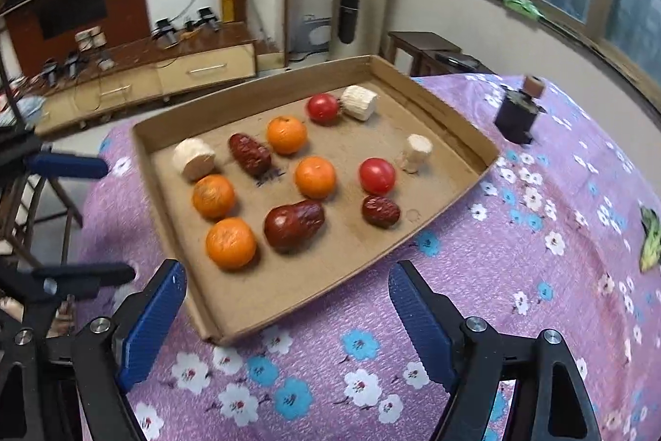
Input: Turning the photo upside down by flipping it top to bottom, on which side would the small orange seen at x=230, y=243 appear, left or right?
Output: Left.
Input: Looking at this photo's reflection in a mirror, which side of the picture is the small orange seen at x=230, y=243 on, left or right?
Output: Right.
